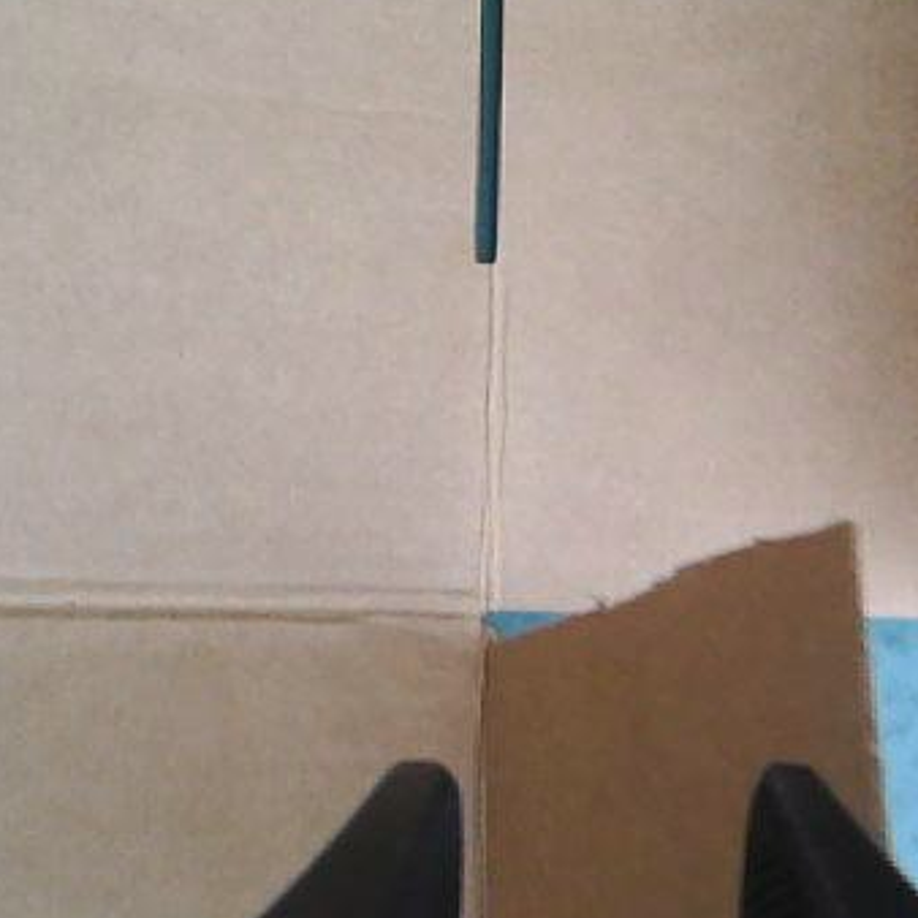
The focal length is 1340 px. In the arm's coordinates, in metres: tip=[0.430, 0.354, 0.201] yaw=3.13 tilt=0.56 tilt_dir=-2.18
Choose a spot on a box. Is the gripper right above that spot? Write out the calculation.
Box: pixel (153, 441)
Where the gripper would land: (374, 753)
Gap right in the picture ≈ -0.038 m
Gap up in the picture ≈ 0.051 m
Picture right, in the arm's axes = (cos(yaw), sin(yaw)) = (cos(3.13), sin(3.13)) = (-1.000, 0.012)
Picture up, in the arm's axes = (-sin(yaw), cos(yaw)) = (-0.012, -1.000)
Move = gap right * picture right + gap up * picture up = -0.038 * (-1.000, 0.012) + 0.051 * (-0.012, -1.000) = (0.037, -0.051) m
New position = tip + move = (0.430, 0.354) + (0.037, -0.051) = (0.467, 0.303) m
Length of the move = sqrt(0.037^2 + (-0.051)^2) = 0.063 m
Lined up (within 0.02 m)? 0.063 >= 0.02, so no
